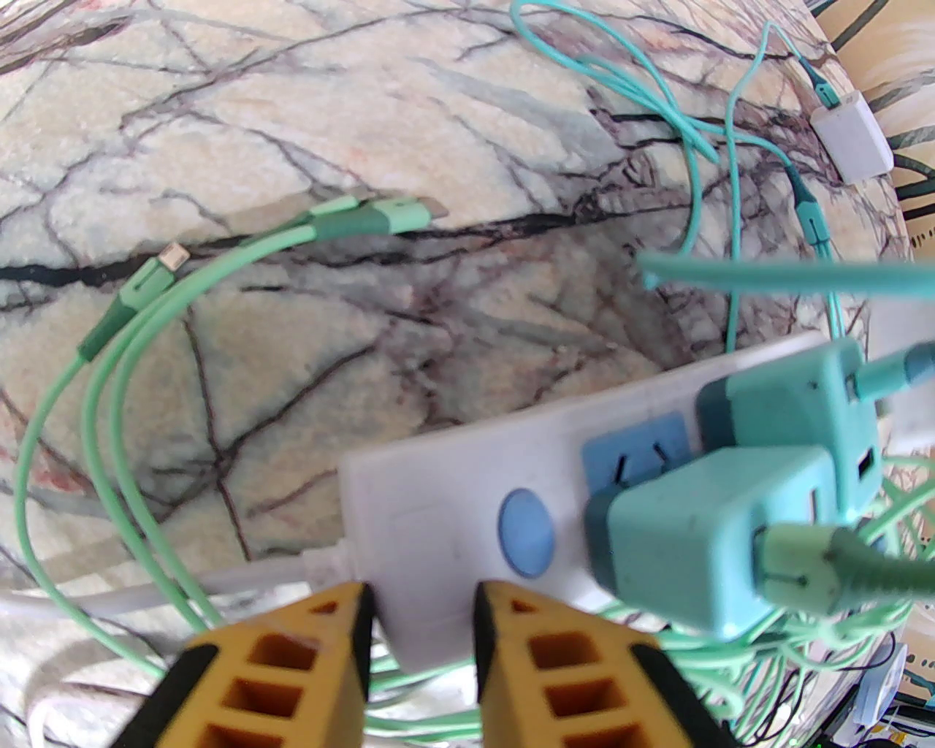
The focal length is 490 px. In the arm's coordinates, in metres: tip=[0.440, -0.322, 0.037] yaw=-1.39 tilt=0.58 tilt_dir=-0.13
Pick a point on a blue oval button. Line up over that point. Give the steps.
Blue oval button: at (524, 526)
Where the gripper would land: (400, 585)
Error right in the image: about 0.026 m
Error up in the image: about 0.011 m
Image right, in the arm's axes = (cos(yaw), sin(yaw)) = (cos(-1.39), sin(-1.39)) = (0.180, -0.984)
Image up, in the arm's axes = (-sin(yaw), cos(yaw)) = (0.984, 0.180)
Move = error right * image right + error up * image up = 0.026 * (0.180, -0.984) + 0.011 * (0.984, 0.180) = (0.016, -0.024) m
Goal = tip + move = (0.440, -0.322) + (0.016, -0.024) = (0.456, -0.346) m
Length of the move = sqrt(0.016^2 + (-0.024)^2) = 0.029 m
Lined up already (within 0.02 m)? 0.029 >= 0.02, so no
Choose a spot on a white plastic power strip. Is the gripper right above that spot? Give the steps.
White plastic power strip: at (420, 500)
Where the gripper would land: (400, 585)
Error right in the image: about 0.004 m
Error up in the image: about 0.018 m
Image right, in the arm's axes = (cos(yaw), sin(yaw)) = (cos(-1.39), sin(-1.39)) = (0.180, -0.984)
Image up, in the arm's axes = (-sin(yaw), cos(yaw)) = (0.984, 0.180)
Move = error right * image right + error up * image up = 0.004 * (0.180, -0.984) + 0.018 * (0.984, 0.180) = (0.018, -0.001) m
Goal = tip + move = (0.440, -0.322) + (0.018, -0.001) = (0.458, -0.323) m
Length of the move = sqrt(0.018^2 + (-0.001)^2) = 0.018 m
Lined up (within 0.02 m)? 0.018 < 0.02, so yes
